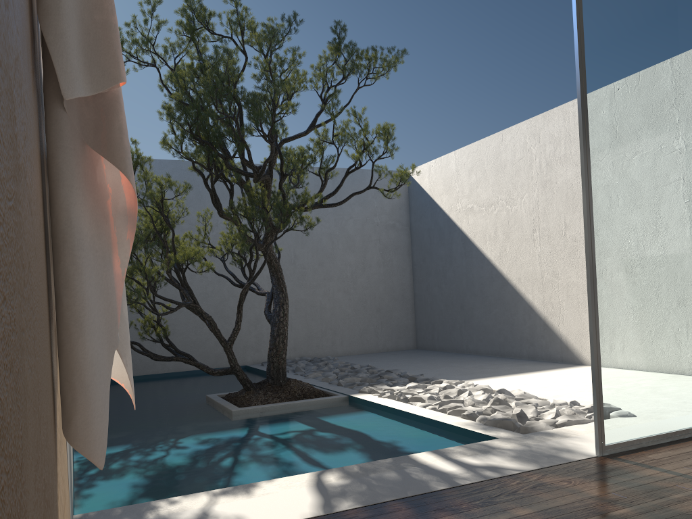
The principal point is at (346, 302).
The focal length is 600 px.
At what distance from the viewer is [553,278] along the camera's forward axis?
21.5 feet

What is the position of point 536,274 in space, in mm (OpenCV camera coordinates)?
(2170, -328, 6795)

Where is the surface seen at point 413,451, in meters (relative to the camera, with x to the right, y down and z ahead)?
(0.37, 0.82, 3.30)

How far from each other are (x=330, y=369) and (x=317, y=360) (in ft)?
3.56

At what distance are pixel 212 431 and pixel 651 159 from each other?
315 cm

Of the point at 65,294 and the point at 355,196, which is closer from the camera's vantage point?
the point at 65,294

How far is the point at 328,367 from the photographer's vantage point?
7178mm

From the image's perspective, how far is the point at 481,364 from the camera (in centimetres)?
677

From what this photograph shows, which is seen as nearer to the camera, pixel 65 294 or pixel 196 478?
pixel 65 294

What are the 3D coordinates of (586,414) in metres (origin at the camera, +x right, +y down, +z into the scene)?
(1.51, 0.70, 3.75)

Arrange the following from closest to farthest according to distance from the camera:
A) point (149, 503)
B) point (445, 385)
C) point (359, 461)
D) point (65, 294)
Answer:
point (65, 294) → point (149, 503) → point (359, 461) → point (445, 385)

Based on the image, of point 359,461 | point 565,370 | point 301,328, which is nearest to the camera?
point 359,461

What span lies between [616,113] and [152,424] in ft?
12.2

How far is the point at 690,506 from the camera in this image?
2.13 metres

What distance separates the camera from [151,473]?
315 centimetres

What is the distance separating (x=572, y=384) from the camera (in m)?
5.01

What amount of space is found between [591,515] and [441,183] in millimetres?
6782

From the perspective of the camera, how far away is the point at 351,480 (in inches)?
105

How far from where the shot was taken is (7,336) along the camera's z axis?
1.25 feet

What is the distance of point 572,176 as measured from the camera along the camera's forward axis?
20.5 feet

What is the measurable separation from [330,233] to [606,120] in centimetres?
596

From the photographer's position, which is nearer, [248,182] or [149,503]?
[149,503]

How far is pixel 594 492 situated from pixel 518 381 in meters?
3.08
